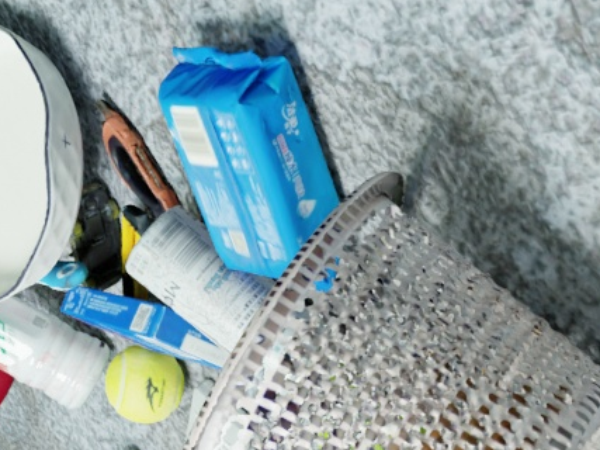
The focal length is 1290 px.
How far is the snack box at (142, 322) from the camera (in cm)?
95.6
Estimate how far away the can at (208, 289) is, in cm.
86.2
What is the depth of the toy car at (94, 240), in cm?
100.6
